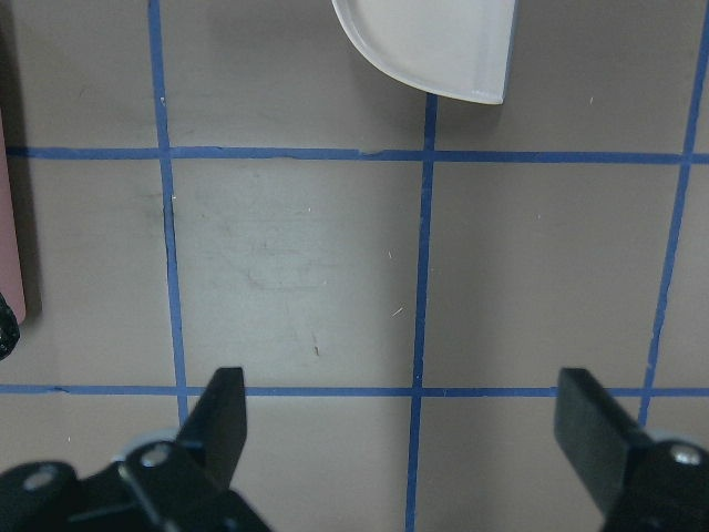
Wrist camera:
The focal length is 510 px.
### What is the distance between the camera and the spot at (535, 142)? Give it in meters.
0.475

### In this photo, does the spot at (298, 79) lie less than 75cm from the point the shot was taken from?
Yes.

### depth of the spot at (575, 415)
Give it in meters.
0.127

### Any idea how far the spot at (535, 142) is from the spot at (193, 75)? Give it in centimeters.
31.6

